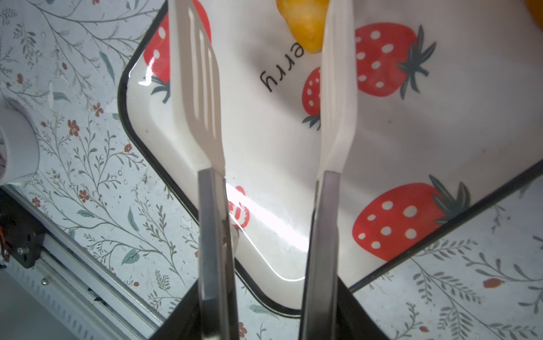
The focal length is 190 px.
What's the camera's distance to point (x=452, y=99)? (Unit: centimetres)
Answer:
about 13.0 cm
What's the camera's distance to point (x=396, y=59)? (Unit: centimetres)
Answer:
about 13.5 cm
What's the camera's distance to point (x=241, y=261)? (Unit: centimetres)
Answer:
about 17.9 cm
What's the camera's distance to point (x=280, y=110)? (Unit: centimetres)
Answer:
about 16.0 cm
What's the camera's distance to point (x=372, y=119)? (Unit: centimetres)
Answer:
about 14.4 cm
